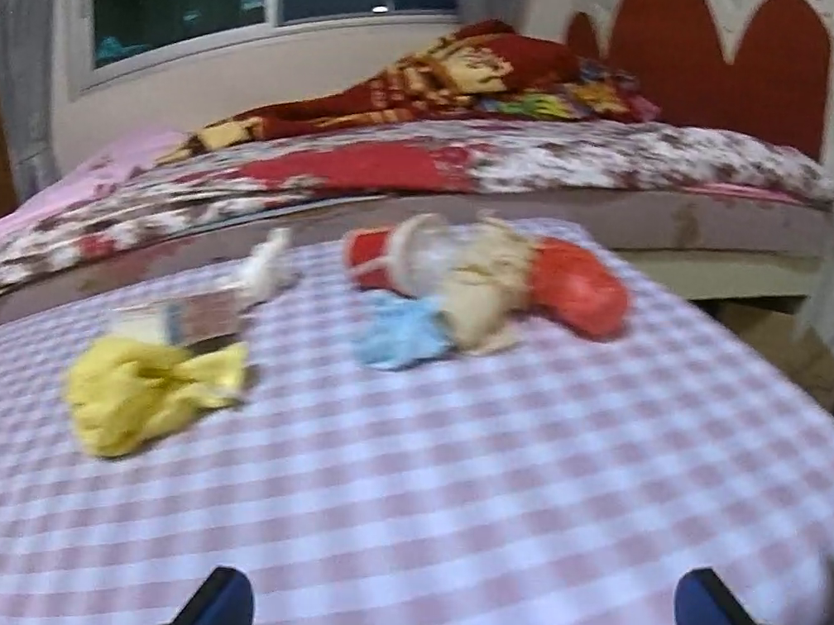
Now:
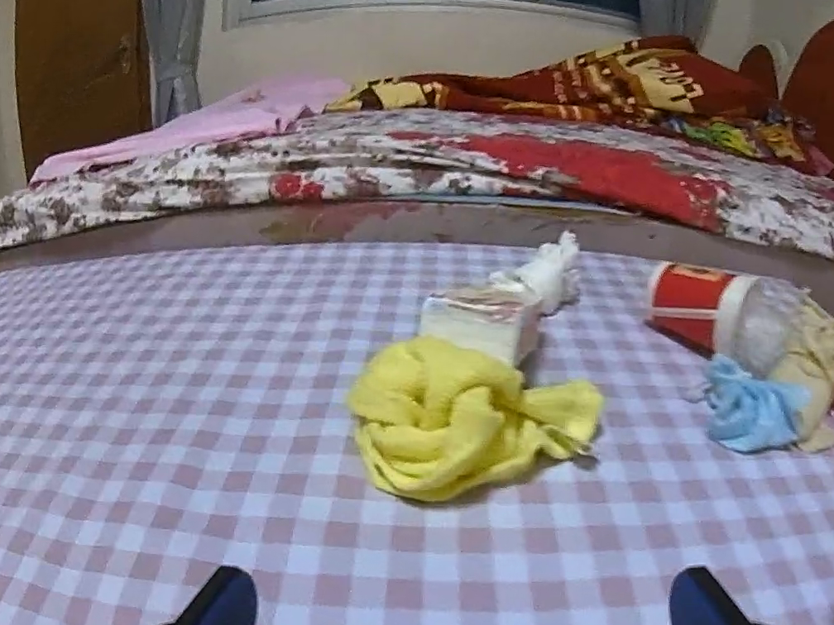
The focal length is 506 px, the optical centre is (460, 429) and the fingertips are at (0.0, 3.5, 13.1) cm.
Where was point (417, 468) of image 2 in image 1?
[97, 431]
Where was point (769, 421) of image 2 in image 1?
[408, 335]
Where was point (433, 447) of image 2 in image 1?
[103, 413]
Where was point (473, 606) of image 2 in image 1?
[121, 519]
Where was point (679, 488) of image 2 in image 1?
[314, 410]
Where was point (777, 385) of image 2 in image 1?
[421, 302]
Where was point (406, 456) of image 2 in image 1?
[92, 425]
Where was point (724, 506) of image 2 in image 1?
[353, 416]
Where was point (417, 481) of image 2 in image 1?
[95, 440]
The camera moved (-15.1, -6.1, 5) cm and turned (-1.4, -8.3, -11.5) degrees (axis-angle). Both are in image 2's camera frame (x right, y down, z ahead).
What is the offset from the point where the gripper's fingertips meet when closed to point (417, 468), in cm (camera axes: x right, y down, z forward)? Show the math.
Match in image 1: (97, 431)
Lens distortion: too large to triangulate
Depth ≈ 21.8 cm
Right of the camera = (x − centre x) × depth / focal length = (417 − 460) × 21.8 / 506 = -1.9 cm
Down from the camera = (y − centre y) × depth / focal length = (468 − 429) × 21.8 / 506 = 1.7 cm
Offset = (right, down, depth) − fingertips = (-1.9, 1.7, 21.8) − (0.0, 3.5, 13.1) = (-1.9, -1.8, 8.7) cm
If I closed now, would that point be between the fingertips? no
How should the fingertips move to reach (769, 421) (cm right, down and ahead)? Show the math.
Match in image 1: (408, 335)
Lens distortion: too large to triangulate
Depth ≈ 25.2 cm
Right of the camera ≈ 17.8 cm
Down from the camera ≈ -0.5 cm
Offset = (right, down, depth) − fingertips = (17.8, -0.5, 25.2) − (0.0, 3.5, 13.1) = (17.8, -4.0, 12.1) cm
If I closed now, would that point be between the fingertips? no
